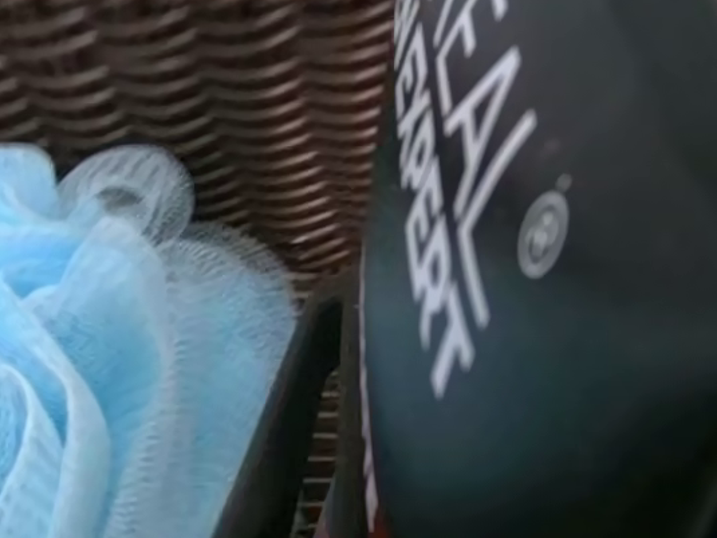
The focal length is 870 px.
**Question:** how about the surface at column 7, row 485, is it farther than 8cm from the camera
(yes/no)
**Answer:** Yes

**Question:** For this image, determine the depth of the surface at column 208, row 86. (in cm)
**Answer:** 18.7cm

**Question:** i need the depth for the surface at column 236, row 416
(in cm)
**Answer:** 14.8cm

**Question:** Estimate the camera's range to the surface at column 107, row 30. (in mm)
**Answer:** 174mm

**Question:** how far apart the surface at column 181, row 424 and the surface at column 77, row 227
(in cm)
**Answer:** 3.7cm

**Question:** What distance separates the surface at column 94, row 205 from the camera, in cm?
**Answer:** 15.8cm

